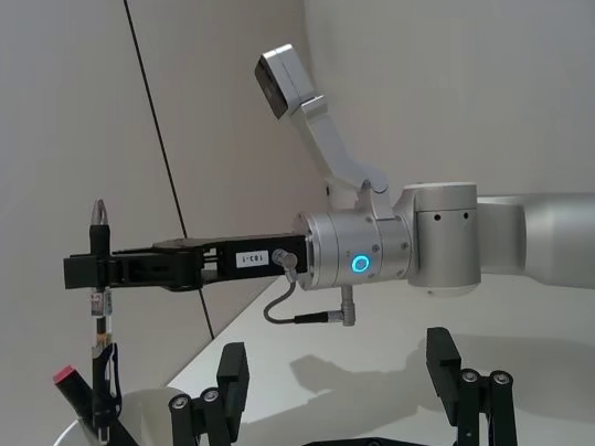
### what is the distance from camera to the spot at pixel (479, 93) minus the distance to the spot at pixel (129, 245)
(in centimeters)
23.4 centimetres

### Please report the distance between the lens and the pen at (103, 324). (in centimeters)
27.3 centimetres

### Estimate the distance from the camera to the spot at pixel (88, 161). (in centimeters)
42.0 centimetres

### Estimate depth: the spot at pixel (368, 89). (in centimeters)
77.4 centimetres

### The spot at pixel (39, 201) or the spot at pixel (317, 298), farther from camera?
the spot at pixel (317, 298)

